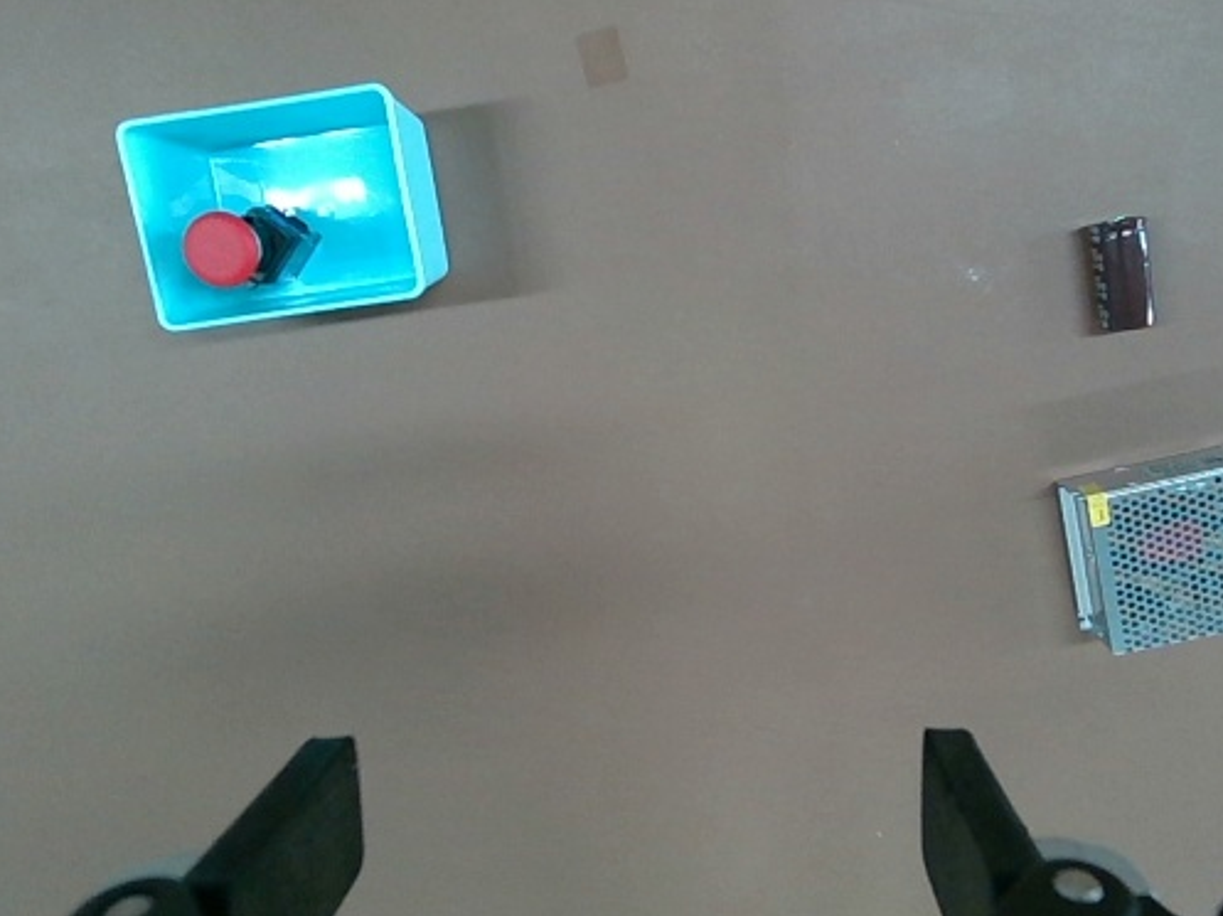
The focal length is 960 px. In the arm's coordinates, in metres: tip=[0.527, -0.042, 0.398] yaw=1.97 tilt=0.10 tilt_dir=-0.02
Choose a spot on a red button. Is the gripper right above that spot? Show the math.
Red button: pixel (220, 249)
Going straight down, the gripper lands at: (717, 375)
Error right in the image: about -0.248 m
Error up in the image: about 0.081 m
Image right, in the arm's axes = (cos(yaw), sin(yaw)) = (cos(1.97), sin(1.97)) = (-0.389, 0.921)
Image up, in the arm's axes = (-sin(yaw), cos(yaw)) = (-0.921, -0.389)
Move = error right * image right + error up * image up = -0.248 * (-0.389, 0.921) + 0.081 * (-0.921, -0.389) = (0.022, -0.260) m
Target = tip + move = (0.527, -0.042) + (0.022, -0.260) = (0.549, -0.302) m
Distance to move = sqrt(0.022^2 + (-0.260)^2) = 0.261 m
Lined up (within 0.02 m)? 0.261 >= 0.02, so no
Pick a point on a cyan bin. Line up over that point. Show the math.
Cyan bin: pixel (419, 200)
Going straight down, the gripper lands at: (717, 375)
Error right in the image: about -0.156 m
Error up in the image: about 0.104 m
Image right, in the arm's axes = (cos(yaw), sin(yaw)) = (cos(1.97), sin(1.97)) = (-0.389, 0.921)
Image up, in the arm's axes = (-sin(yaw), cos(yaw)) = (-0.921, -0.389)
Move = error right * image right + error up * image up = -0.156 * (-0.389, 0.921) + 0.104 * (-0.921, -0.389) = (-0.035, -0.184) m
Target = tip + move = (0.527, -0.042) + (-0.035, -0.184) = (0.492, -0.226) m
Distance to move = sqrt((-0.035)^2 + (-0.184)^2) = 0.187 m
Already lined up (within 0.02 m)? 0.187 >= 0.02, so no
